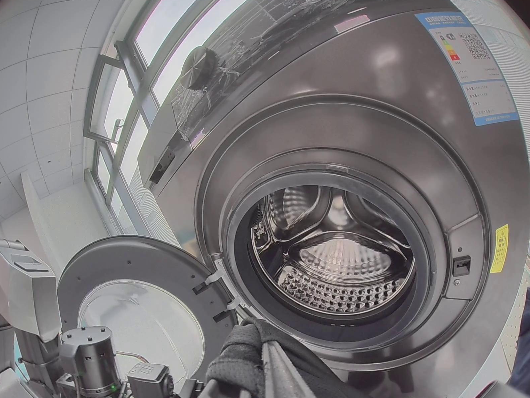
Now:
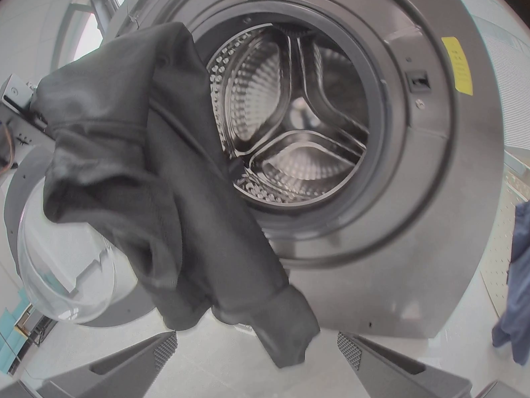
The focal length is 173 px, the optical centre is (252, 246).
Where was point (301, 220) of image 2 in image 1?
[348, 341]
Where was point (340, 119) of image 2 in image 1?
[378, 220]
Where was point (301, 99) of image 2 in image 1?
[341, 201]
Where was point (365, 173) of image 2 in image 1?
[404, 325]
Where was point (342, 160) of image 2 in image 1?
[377, 253]
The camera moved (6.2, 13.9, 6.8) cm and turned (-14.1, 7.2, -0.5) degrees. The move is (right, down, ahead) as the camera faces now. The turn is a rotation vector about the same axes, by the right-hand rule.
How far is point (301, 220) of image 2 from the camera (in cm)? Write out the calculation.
In image 1: (348, 341)
Lens distortion: too large to triangulate
Estimated depth ≈ 24.9 cm
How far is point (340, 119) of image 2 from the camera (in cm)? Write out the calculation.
In image 1: (378, 220)
Lens distortion: too large to triangulate
Estimated depth ≈ 32.8 cm
